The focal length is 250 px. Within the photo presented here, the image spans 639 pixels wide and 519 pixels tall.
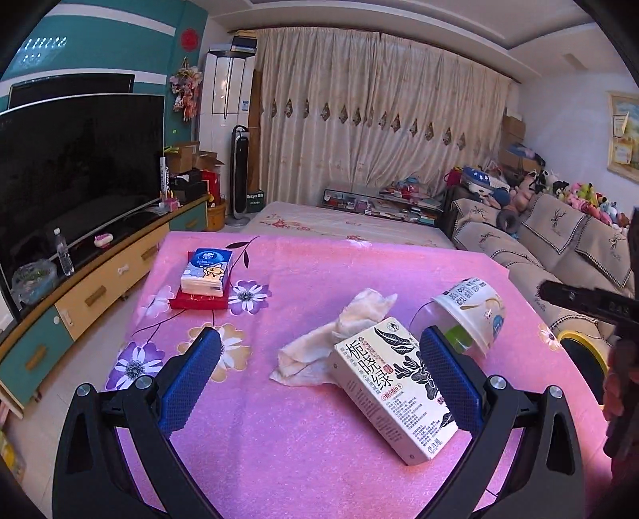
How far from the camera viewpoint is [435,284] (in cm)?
35.5

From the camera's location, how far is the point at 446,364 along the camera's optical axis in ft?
0.264

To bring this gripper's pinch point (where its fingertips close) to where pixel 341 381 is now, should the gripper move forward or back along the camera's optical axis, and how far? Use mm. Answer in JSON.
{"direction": "forward", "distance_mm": 50}

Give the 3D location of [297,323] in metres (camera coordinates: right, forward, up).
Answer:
(-0.021, 0.262, -0.065)

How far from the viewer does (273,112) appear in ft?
7.763

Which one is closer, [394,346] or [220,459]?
[220,459]

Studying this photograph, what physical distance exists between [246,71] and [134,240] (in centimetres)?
194.5

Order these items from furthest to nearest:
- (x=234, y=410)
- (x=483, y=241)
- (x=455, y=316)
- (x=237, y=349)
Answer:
(x=483, y=241) > (x=237, y=349) > (x=455, y=316) > (x=234, y=410)

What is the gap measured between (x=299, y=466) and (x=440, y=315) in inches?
7.24

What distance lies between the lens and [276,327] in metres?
0.253

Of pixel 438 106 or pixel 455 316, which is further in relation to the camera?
pixel 438 106

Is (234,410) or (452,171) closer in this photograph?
(234,410)

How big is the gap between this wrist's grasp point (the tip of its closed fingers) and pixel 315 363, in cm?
9.4

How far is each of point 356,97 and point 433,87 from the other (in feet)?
2.959

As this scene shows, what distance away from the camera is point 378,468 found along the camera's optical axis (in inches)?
5.13

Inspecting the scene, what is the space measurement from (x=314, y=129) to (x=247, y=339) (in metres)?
2.711

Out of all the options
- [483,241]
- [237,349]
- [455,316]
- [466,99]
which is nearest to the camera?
[455,316]

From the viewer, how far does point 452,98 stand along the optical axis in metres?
1.978

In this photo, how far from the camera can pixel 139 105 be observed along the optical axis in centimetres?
108.9

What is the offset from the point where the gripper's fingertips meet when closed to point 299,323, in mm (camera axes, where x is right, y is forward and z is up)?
(-19, 133, -30)

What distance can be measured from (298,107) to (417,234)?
72.75 inches

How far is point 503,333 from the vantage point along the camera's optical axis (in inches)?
10.38

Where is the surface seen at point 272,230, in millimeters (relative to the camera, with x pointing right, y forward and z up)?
(-339, 1829, 247)

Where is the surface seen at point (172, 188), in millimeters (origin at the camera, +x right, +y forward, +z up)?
(-1133, 1627, 592)

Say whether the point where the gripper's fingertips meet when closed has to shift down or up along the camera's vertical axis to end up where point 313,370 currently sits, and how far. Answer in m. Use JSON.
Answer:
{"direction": "down", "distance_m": 0.059}

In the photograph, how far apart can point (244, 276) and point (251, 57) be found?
8.537 ft

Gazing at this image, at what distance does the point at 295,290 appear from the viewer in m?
0.310
